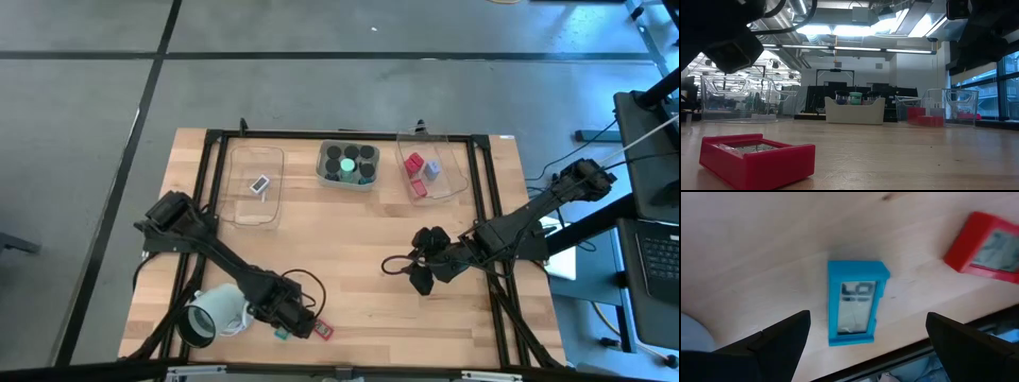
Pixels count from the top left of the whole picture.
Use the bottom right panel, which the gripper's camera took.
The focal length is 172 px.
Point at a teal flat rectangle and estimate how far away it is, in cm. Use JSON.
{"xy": [855, 303], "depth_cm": 11.2}
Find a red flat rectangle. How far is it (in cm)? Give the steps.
Location: (987, 242)
Edges: (980, 275), (992, 214)
Size in the image = sqrt((992 - 980)^2 + (275 - 214)^2) = 62 px
Physical size: about 3.9 cm
Depth = focal length * physical size / size in the image = 172 * 3.9 / 62 = 10.8 cm
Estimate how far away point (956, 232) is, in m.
0.107
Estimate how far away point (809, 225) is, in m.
0.089
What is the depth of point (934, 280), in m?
0.128
